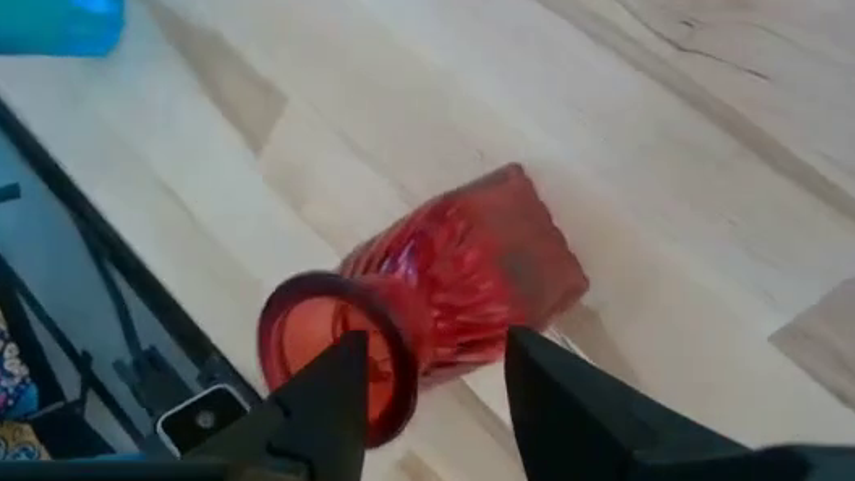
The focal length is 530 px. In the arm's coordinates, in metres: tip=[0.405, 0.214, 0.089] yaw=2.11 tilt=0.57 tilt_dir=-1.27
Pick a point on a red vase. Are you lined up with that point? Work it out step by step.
Red vase: at (468, 284)
Spot straight below the gripper: (439, 349)
Gap right in the image ≈ -0.003 m
Gap up in the image ≈ 0.009 m
Image right, in the arm's axes = (cos(yaw), sin(yaw)) = (cos(2.11), sin(2.11)) = (-0.513, 0.858)
Image up, in the arm's axes = (-sin(yaw), cos(yaw)) = (-0.858, -0.513)
Move = gap right * image right + gap up * image up = -0.003 * (-0.513, 0.858) + 0.009 * (-0.858, -0.513) = (-0.006, -0.007) m
Target = tip + move = (0.405, 0.214) + (-0.006, -0.007) = (0.399, 0.207) m
Length of the move = sqrt((-0.006)^2 + (-0.007)^2) = 0.009 m
Lined up (within 0.02 m)? 0.009 < 0.02, so yes
